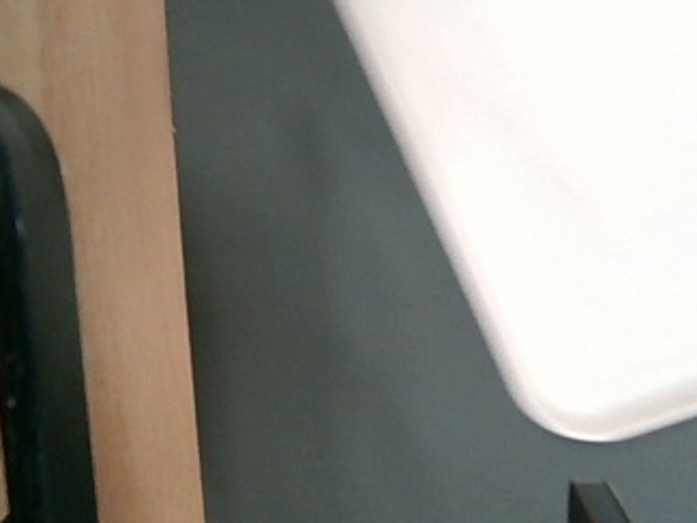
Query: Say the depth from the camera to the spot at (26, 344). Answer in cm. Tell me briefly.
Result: Looks like 11.1 cm.
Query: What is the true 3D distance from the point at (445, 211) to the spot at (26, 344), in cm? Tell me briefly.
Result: 28.4 cm or so.
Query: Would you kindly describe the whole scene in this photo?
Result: A large, flat, white object with a rounded corner fills the upper right of the view, over a plain dark grey surface. A strip of light wood runs down the left, with a dark, curved object partly in view at the left edge. A small dark shape also pokes in at the bottom right.
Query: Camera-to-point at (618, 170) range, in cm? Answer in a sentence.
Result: The camera is 35.4 cm from the point at (618, 170).
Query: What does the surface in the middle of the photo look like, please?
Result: Plain, smooth and dark grey
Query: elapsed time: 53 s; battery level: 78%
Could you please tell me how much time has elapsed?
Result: The elapsed time is 53 seconds.
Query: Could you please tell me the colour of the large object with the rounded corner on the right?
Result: White
